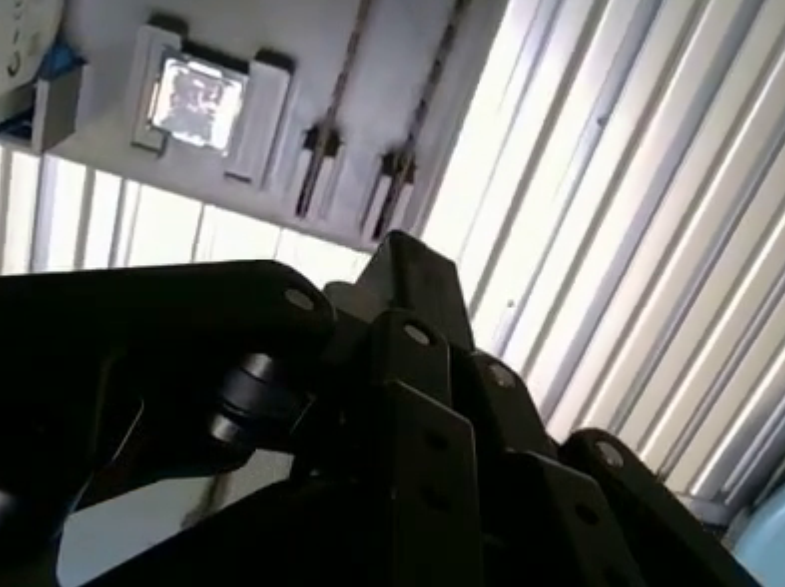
What distance separates the square silver processor chip seen at (198,96) from the camera in centimeters?
=> 33.5
width of the square silver processor chip seen at (198,96) in centimeters?
=> 3.7
